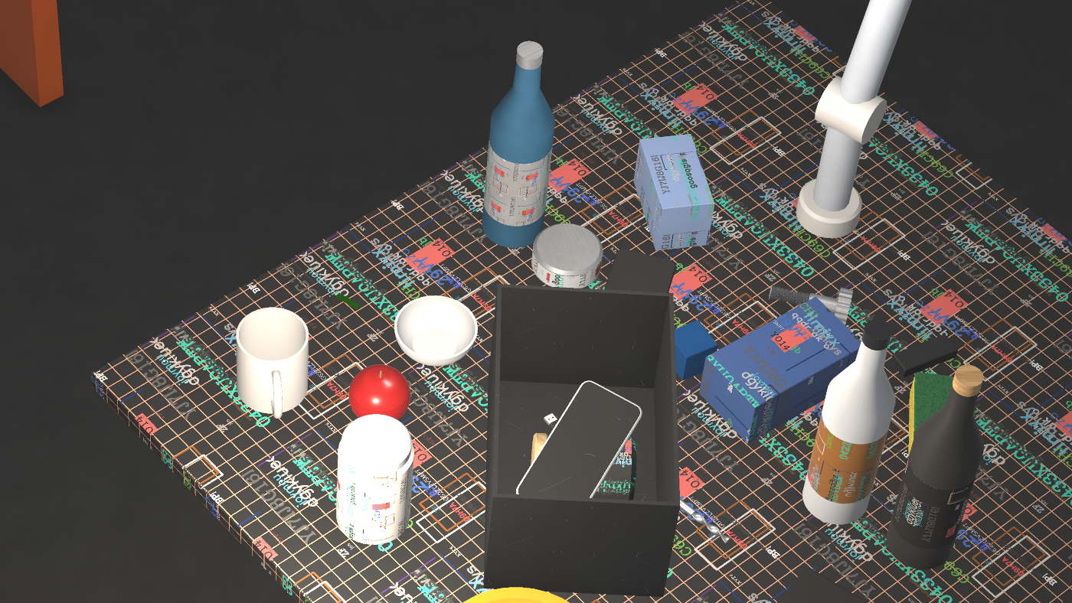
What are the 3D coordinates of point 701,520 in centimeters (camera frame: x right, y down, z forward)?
(18.7, 24.9, 322.2)

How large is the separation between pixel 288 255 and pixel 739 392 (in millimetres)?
1187

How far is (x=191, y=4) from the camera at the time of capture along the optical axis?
4610mm

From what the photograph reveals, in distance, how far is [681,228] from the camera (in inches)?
136.58

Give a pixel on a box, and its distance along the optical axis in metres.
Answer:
(778, 369), 3.293 metres

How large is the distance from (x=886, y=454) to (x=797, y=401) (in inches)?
4.74

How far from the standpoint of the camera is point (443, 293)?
3.422m

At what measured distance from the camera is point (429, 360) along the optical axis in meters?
3.309

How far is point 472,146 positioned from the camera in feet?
14.599

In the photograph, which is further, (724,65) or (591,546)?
(724,65)

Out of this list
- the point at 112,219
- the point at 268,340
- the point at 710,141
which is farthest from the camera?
the point at 112,219

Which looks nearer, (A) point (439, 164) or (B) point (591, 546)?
(B) point (591, 546)

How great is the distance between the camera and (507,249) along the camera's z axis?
3.475 meters

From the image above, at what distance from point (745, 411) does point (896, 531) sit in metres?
0.227

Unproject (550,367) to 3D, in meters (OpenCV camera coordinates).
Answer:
(0.017, 0.077, 3.318)

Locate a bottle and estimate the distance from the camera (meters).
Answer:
(851, 433), 3.114 meters

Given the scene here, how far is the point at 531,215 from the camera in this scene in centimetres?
344.0

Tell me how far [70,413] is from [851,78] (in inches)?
51.73

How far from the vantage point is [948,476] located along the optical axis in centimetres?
307.5
